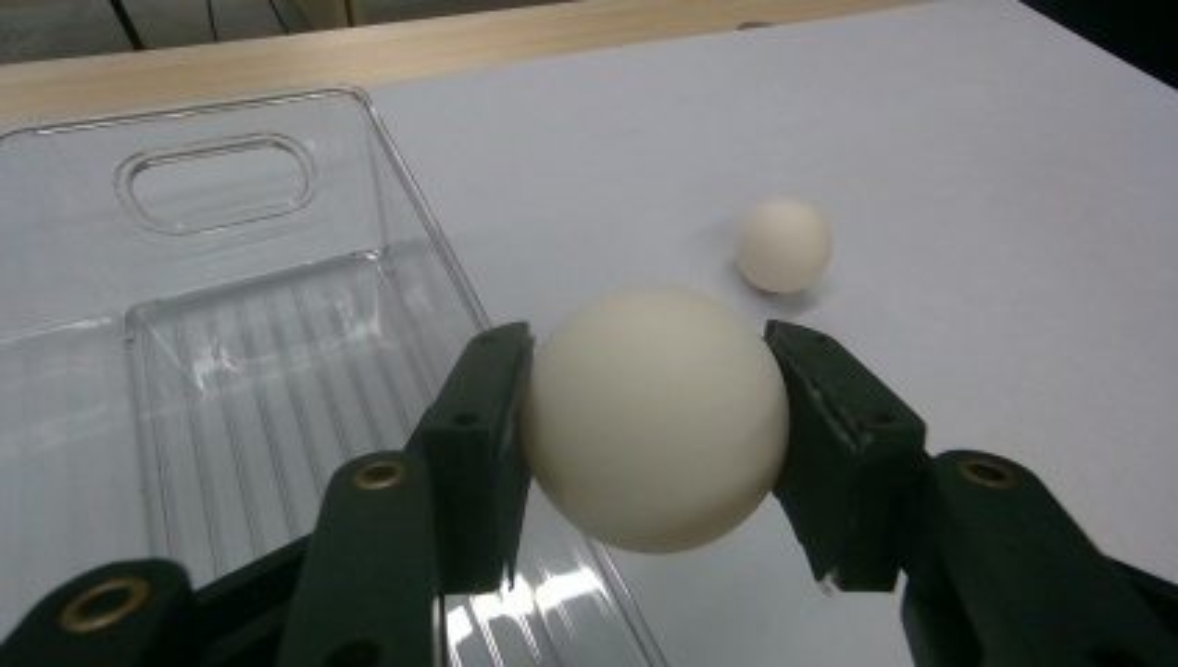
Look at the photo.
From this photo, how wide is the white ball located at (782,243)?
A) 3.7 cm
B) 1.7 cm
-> A)
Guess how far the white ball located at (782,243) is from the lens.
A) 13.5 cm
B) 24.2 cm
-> B)
